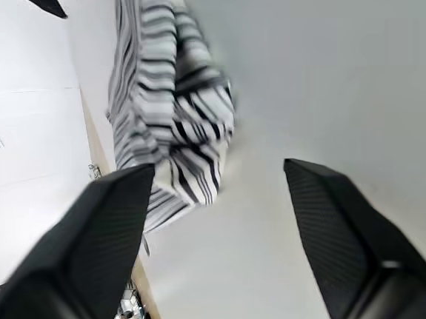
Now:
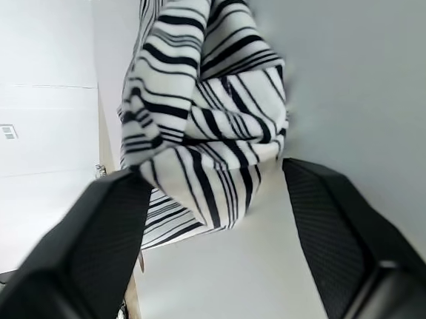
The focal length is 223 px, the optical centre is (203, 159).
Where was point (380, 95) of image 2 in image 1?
[287, 105]
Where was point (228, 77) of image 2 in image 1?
[191, 96]
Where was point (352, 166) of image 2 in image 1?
[276, 153]
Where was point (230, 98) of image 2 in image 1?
[194, 111]
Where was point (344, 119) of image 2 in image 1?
[269, 122]
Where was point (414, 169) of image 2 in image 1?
[308, 153]
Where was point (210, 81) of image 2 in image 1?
[178, 99]
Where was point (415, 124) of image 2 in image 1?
[306, 124]
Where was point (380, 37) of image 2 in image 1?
[285, 66]
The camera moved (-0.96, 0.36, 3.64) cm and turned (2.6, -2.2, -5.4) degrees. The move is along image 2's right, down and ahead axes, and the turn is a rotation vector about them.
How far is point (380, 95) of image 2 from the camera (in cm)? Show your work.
Same point in image 1: (287, 105)
Lens distortion: small
Without the rotation = (287, 105) rotated by (-2.6, 2.2, 5.4) degrees = (300, 123)
Shift in x = 300 - 380 = -80 px
Pixels from centre = 300 - 203 = 97 px
Depth = (focal length * move right - pixels from centre * move ahead) / shift = (223 * (-0.96) - 97 * 3.64) / (-80) = (-214.08 - 353.08) / (-80) = -567.16 / (-80) = 7.1 cm
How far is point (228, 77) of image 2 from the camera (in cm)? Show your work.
Same point in image 1: (191, 96)
Lens distortion: small
Without the rotation = (191, 96) rotated by (-2.6, 2.2, 5.4) degrees = (205, 106)
Shift in y = 106 - 77 = 29 px
Pixels from centre = 106 - 159 = -53 px
Depth = (focal length * move down - pixels from centre * move ahead) / shift = (223 * 0.36 - (-53) * 3.64) / 29 = (80.28 - (-192.92)) / 29 = 273.2 / 29 = 9.4 cm
